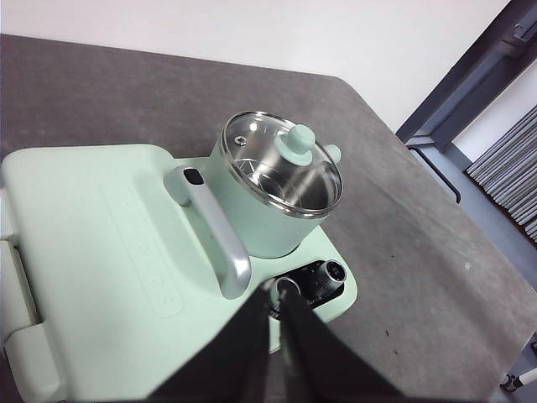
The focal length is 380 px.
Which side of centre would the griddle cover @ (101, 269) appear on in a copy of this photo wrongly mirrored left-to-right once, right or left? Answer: right
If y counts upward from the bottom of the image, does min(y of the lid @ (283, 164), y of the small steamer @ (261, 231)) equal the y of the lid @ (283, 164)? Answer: no
